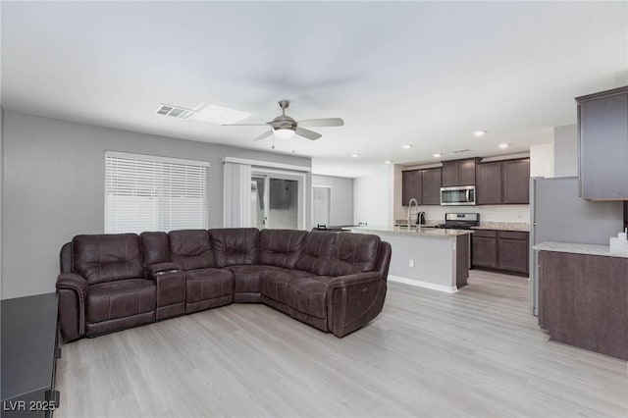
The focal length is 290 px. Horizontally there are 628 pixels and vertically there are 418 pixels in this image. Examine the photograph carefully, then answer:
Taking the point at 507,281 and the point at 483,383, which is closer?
the point at 483,383

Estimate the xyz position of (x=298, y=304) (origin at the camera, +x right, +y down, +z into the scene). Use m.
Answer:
(-0.17, 1.10, 3.38)

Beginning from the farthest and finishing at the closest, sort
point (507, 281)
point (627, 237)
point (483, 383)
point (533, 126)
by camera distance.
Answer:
point (507, 281) → point (533, 126) → point (627, 237) → point (483, 383)

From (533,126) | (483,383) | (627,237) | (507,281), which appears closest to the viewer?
(483,383)

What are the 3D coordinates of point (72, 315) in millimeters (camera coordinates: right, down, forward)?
(-2378, 1046, 2889)

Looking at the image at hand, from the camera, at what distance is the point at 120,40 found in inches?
80.8

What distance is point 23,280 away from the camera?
361 cm

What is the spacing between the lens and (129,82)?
2750 millimetres

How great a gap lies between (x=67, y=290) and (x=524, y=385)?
410cm

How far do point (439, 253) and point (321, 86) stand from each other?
3.39 metres

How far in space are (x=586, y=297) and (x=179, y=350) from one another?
12.5 ft

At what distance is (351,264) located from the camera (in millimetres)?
3721

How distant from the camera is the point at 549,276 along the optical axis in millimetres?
2951

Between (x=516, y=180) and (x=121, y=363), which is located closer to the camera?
(x=121, y=363)

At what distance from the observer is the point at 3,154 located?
3473mm

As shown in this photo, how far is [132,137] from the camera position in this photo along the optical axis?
4.45m

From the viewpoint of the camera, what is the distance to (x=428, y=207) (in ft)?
25.5

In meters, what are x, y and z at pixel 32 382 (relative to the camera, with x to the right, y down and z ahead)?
(-1.50, 0.93, 1.57)

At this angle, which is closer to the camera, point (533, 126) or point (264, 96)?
point (264, 96)

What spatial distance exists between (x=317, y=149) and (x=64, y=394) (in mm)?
4787

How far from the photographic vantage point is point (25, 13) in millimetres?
1754

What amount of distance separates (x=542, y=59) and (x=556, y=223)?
2020 mm

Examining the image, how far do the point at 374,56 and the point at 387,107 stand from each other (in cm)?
118
